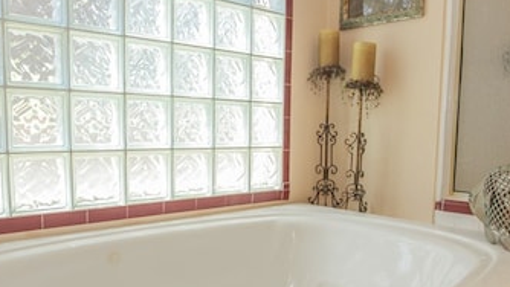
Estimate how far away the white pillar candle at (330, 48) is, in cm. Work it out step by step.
Endpoints: (328, 29), (327, 67)
Physical size: about 16.5 cm
Size in the image = sqrt((328 - 327)^2 + (67 - 29)^2) = 38 px
Focal length: about 450 px
Depth = focal length * physical size / size in the image = 450 * 16.5 / 38 = 195.4 cm
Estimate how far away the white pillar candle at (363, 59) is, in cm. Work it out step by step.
Endpoints: (364, 41), (362, 81)
Physical size: about 16.3 cm
Size in the image = sqrt((364 - 362)^2 + (81 - 41)^2) = 40 px
Depth = focal length * physical size / size in the image = 450 * 16.3 / 40 = 183.4 cm
